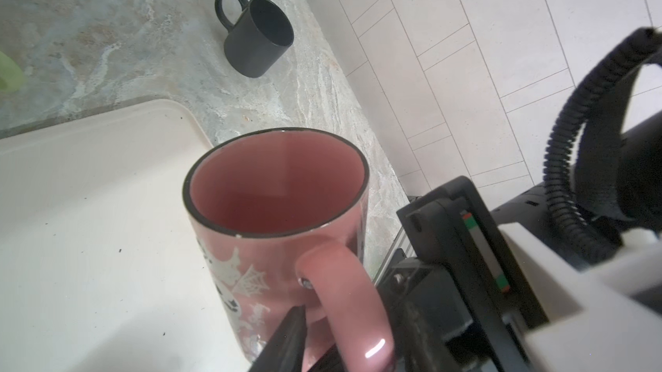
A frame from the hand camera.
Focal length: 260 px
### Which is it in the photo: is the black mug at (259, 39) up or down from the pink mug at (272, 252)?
Up

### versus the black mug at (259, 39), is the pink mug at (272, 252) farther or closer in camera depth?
Closer

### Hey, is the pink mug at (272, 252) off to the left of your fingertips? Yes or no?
Yes

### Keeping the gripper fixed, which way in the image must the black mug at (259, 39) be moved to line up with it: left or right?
Right

